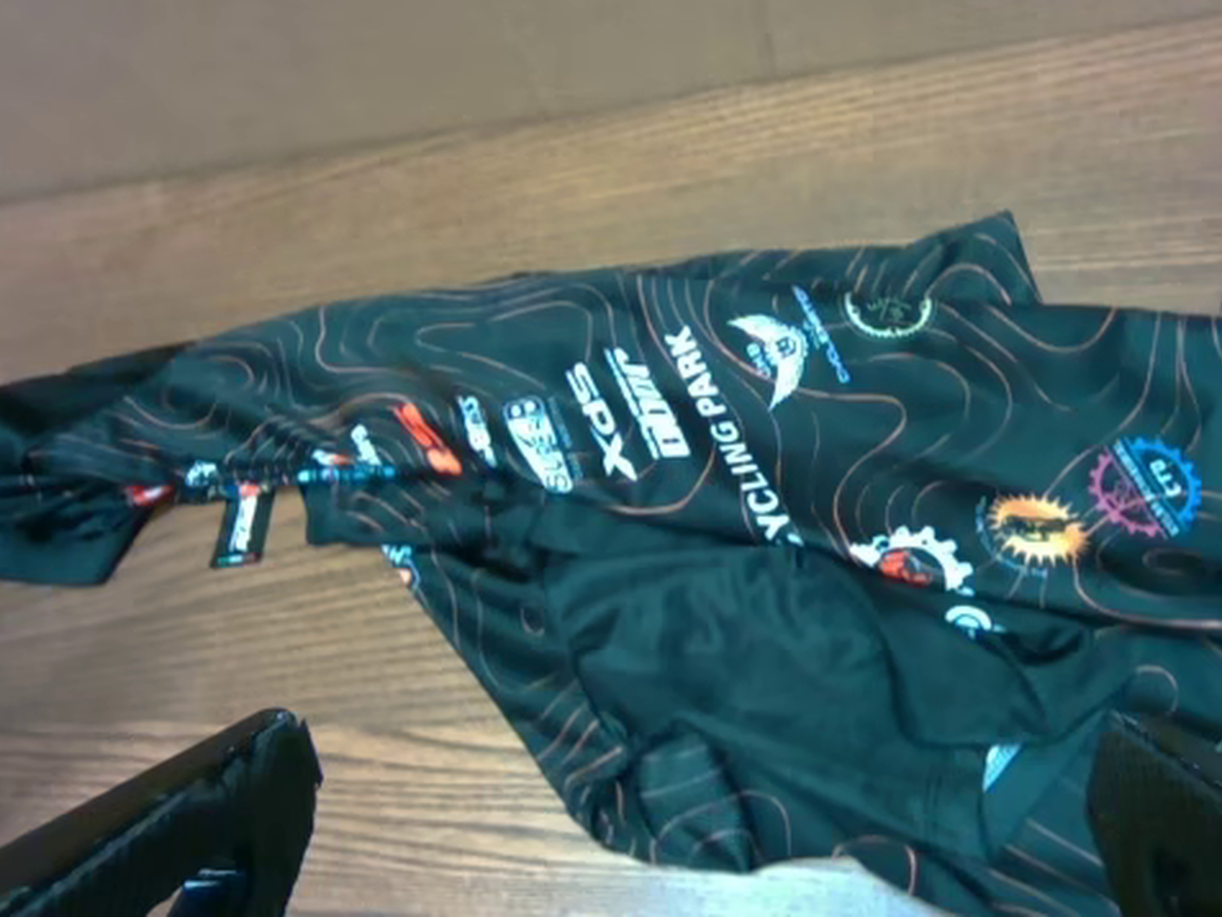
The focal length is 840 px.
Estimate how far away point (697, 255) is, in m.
0.452
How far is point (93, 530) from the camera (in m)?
0.451
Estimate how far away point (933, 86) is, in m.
0.471
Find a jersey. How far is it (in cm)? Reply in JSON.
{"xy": [830, 517], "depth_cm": 36.4}
